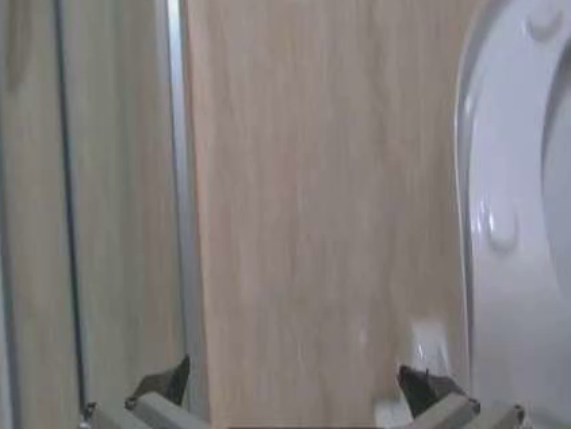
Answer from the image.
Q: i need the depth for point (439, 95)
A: 32.6 in
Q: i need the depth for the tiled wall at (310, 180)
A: 32.9 in
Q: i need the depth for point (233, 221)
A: 33.1 in
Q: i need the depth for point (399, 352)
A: 32.2 in
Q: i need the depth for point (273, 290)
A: 32.4 in
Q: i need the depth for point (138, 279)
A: 27.3 in
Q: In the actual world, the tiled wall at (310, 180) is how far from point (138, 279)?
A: 13.3 in
